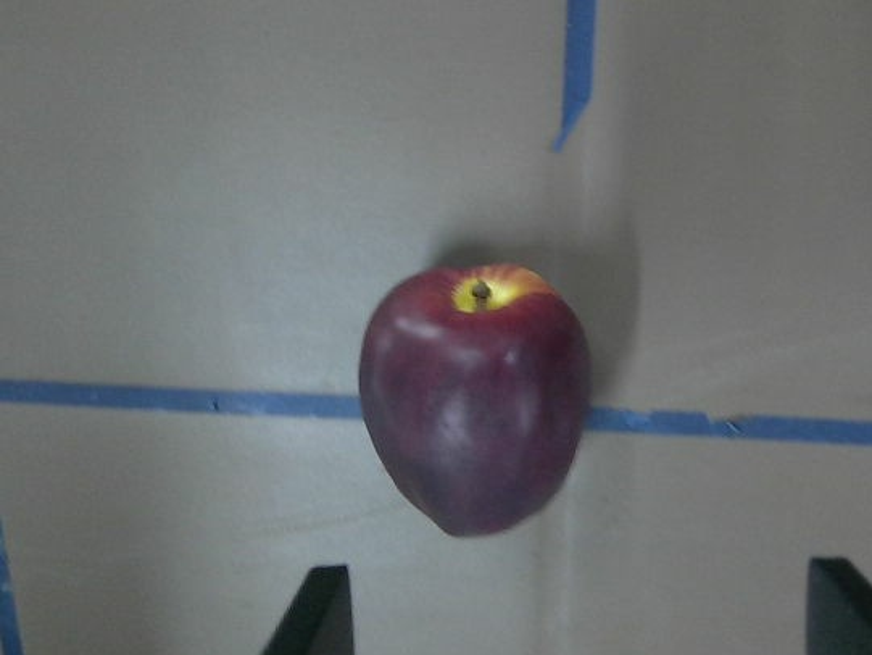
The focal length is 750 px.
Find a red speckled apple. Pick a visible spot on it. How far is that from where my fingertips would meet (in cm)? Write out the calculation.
Where the fingertips would meet: pixel (574, 578), depth ≈ 16.0 cm
Red speckled apple: pixel (474, 371), depth ≈ 21.8 cm
Forward = object depth − fingertip depth = 21.8 − 16.0 = 5.8 cm
Right of the fingertips ≈ -2.5 cm
Down from the fingertips ≈ -3.9 cm
Straight-line distance = √(forward² + right² + down²) = √(5.8² + (-2.5)² + (-3.9)²) = 7.4 cm
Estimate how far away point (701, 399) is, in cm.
25.9
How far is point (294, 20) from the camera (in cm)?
24.1
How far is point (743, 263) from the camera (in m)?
0.248
